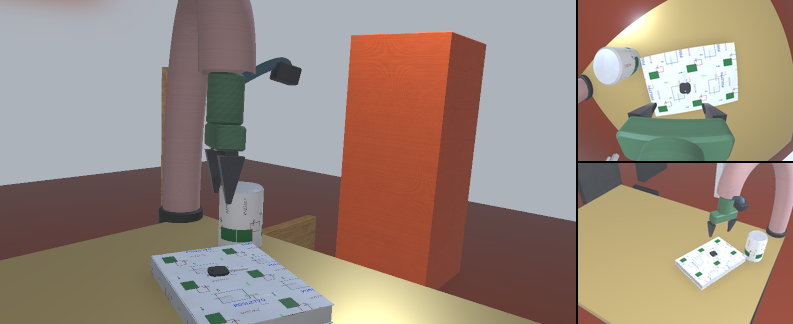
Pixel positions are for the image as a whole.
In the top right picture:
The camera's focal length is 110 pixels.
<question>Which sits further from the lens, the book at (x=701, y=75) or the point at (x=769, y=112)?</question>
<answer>The point at (x=769, y=112) is more distant.</answer>
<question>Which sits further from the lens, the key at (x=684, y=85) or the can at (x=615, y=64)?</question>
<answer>The key is more distant.</answer>
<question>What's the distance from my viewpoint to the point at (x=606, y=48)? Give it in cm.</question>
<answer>About 15.6cm.</answer>
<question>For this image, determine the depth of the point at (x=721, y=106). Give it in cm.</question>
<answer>I'd estimate 31.7cm.</answer>
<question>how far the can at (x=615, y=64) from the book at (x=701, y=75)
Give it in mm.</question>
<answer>Around 190mm.</answer>
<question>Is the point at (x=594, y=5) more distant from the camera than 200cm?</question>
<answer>nope</answer>
